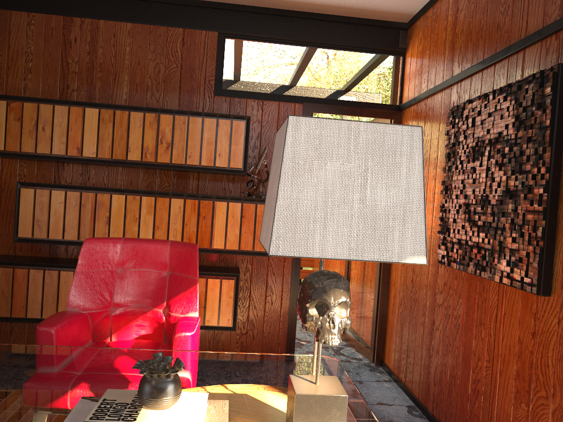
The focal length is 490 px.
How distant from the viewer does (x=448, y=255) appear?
259 cm

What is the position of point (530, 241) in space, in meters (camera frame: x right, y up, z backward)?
(0.97, -0.12, -1.90)

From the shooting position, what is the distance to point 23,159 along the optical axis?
3231 millimetres

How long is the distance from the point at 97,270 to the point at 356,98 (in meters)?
2.25

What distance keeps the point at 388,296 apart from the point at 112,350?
7.93 ft

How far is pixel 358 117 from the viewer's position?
11.8 meters

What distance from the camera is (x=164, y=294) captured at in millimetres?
2407

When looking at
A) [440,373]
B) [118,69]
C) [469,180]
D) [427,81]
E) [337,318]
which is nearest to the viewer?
[337,318]

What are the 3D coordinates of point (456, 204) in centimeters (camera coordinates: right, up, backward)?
(90, 4, -251)

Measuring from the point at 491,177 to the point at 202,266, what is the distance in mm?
2052

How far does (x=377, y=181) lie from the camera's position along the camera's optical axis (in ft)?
3.15

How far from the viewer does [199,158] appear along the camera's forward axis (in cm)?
320

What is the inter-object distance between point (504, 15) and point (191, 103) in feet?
6.84

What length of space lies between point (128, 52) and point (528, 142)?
269 cm

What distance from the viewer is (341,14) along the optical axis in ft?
11.6

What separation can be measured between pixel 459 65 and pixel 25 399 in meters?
2.58

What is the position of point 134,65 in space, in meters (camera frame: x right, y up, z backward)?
(-1.04, 1.03, -3.45)

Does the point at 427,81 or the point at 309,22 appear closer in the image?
the point at 427,81

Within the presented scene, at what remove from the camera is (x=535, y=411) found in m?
1.89

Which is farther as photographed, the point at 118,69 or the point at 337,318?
the point at 118,69

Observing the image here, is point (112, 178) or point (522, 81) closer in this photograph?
point (522, 81)

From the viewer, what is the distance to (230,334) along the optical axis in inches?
141

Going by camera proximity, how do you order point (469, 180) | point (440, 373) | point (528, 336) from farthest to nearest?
point (440, 373)
point (469, 180)
point (528, 336)
